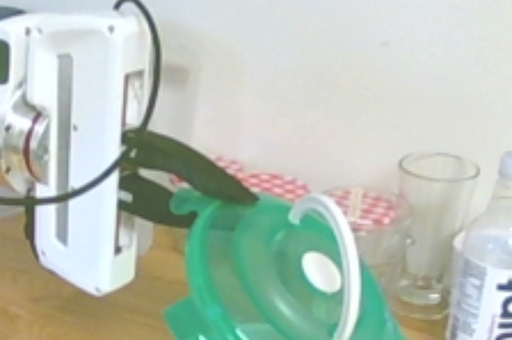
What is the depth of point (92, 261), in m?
0.657
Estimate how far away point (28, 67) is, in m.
0.612
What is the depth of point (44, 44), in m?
0.604
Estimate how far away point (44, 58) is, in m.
0.611
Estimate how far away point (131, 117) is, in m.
0.625
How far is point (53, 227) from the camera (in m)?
0.672
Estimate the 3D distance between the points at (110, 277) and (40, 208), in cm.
7.4
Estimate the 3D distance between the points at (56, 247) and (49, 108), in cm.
10.6
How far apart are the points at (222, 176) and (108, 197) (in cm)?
8.9
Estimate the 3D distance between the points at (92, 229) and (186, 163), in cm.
9.5
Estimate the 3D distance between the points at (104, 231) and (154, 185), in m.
0.057
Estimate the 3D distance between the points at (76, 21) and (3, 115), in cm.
8.8
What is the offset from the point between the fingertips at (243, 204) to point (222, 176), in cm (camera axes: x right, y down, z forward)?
-1.3, -1.8, 0.2
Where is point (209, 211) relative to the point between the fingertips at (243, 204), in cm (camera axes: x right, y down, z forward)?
-2.2, 0.4, 0.5
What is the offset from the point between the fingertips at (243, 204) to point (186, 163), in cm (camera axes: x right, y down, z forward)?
-3.7, -2.8, 0.7
